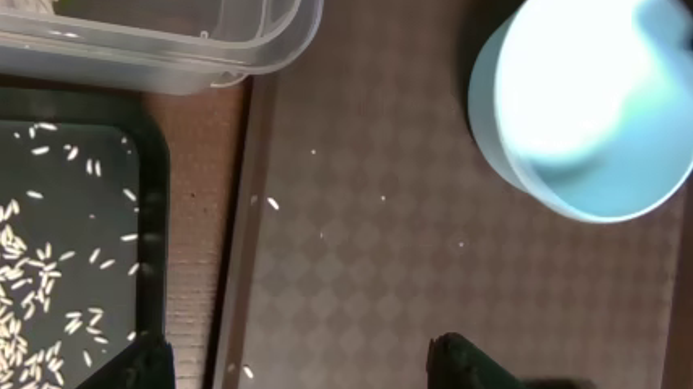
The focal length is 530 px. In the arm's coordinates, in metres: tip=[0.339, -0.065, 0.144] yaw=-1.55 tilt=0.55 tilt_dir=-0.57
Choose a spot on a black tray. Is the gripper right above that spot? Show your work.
Black tray: at (153, 206)
Where the gripper would land: (189, 245)
Offset right in the image ≈ -0.016 m
Offset up in the image ≈ 0.018 m
Image right, in the arm's axes = (cos(yaw), sin(yaw)) = (cos(-1.55), sin(-1.55)) = (0.021, -1.000)
Image up, in the arm's axes = (-sin(yaw), cos(yaw)) = (1.000, 0.021)
Move = offset right × image right + offset up × image up = -0.016 × (0.021, -1.000) + 0.018 × (1.000, 0.021) = (0.018, 0.016) m
New position = tip + move = (0.339, -0.065) + (0.018, 0.016) = (0.357, -0.049) m
Length of the move = √(0.018² + 0.016²) = 0.024 m
Lined up (within 0.02 m)? 0.024 ≥ 0.02, so no
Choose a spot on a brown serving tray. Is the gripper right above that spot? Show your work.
Brown serving tray: at (426, 239)
Where the gripper would land: (189, 245)
Offset right in the image ≈ 0.121 m
Offset up in the image ≈ -0.001 m
Image right, in the arm's axes = (cos(yaw), sin(yaw)) = (cos(-1.55), sin(-1.55)) = (0.021, -1.000)
Image up, in the arm's axes = (-sin(yaw), cos(yaw)) = (1.000, 0.021)
Move = offset right × image right + offset up × image up = 0.121 × (0.021, -1.000) + (-0.001) × (1.000, 0.021) = (0.002, -0.121) m
New position = tip + move = (0.339, -0.065) + (0.002, -0.121) = (0.341, -0.186) m
Length of the move = √(0.002² + (-0.121)²) = 0.121 m
Lined up (within 0.02 m)? 0.121 ≥ 0.02, so no
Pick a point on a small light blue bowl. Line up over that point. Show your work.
Small light blue bowl: at (593, 93)
Where the gripper would land: (189, 245)
Offset right in the image ≈ 0.208 m
Offset up in the image ≈ 0.078 m
Image right, in the arm's axes = (cos(yaw), sin(yaw)) = (cos(-1.55), sin(-1.55)) = (0.021, -1.000)
Image up, in the arm's axes = (-sin(yaw), cos(yaw)) = (1.000, 0.021)
Move = offset right × image right + offset up × image up = 0.208 × (0.021, -1.000) + 0.078 × (1.000, 0.021) = (0.082, -0.206) m
New position = tip + move = (0.339, -0.065) + (0.082, -0.206) = (0.421, -0.271) m
Length of the move = √(0.082² + (-0.206)²) = 0.222 m
Lined up before the move (within 0.02 m)? 0.222 ≥ 0.02, so no
